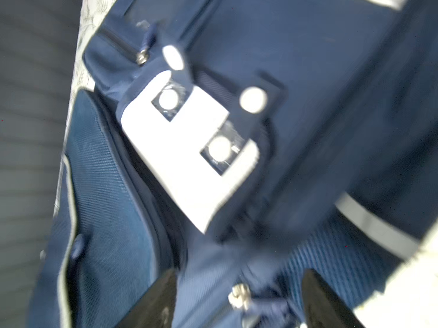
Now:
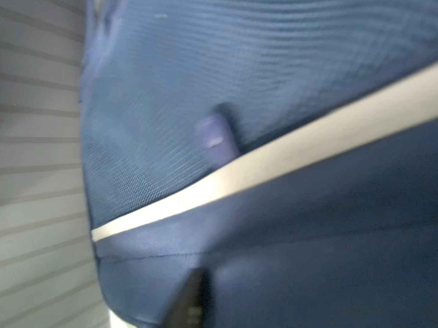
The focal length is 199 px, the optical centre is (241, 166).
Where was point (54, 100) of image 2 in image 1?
[21, 102]
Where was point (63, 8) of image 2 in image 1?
[52, 17]
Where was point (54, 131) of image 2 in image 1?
[14, 132]
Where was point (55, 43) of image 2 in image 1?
[35, 48]
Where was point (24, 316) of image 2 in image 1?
out of view
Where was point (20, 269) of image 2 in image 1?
out of view
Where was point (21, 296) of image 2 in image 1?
out of view
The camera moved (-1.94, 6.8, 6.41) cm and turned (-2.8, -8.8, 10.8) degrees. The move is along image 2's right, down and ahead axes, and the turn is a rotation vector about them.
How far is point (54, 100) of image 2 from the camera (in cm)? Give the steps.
Same point in image 1: (21, 102)
Lens distortion: small
Without the rotation = (21, 102) rotated by (2.8, 8.8, -10.8) degrees = (70, 135)
Shift in y = 135 - 100 = 35 px
Pixels from centre = 135 - 166 = -31 px
Depth = (focal length · move down - pixels from centre · move ahead) / shift = (199 · 6.8 - (-31) · 6.41) / 35 = (1353.2 - (-198.71)) / 35 = 1551.91 / 35 = 44.3 cm
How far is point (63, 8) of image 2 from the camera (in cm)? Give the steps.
Same point in image 1: (52, 17)
Lens distortion: small, but non-square pixels can throw off triangulation
Depth by eye ≈ 45.2 cm
